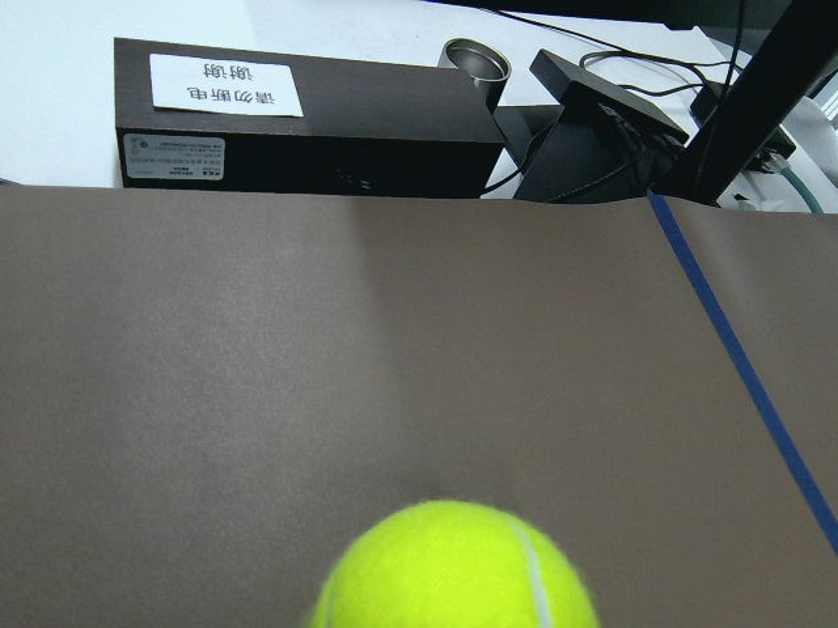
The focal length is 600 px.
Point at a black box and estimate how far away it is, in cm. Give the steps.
Location: (385, 130)
Opposite edges: (115, 112), (495, 126)
Size in pixels = √((495 − 115)² + (126 − 112)²) = 380 px
Physical size ≈ 22.0 cm
Depth = focal length × physical size / size in pixels = 600 × 22.0 / 380 = 34.7 cm
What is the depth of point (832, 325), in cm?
32.6
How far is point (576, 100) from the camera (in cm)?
49.2
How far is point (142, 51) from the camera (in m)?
0.335
